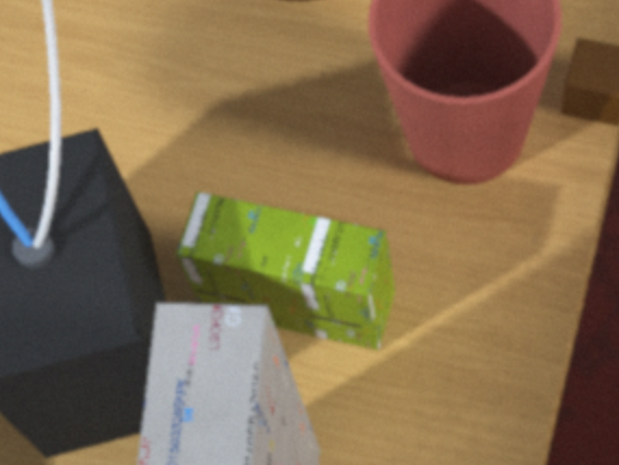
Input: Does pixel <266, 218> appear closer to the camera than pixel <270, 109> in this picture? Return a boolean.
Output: true
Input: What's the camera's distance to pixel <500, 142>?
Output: 67 centimeters
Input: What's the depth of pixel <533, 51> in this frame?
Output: 68 centimeters
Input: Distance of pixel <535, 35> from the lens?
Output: 67 centimeters
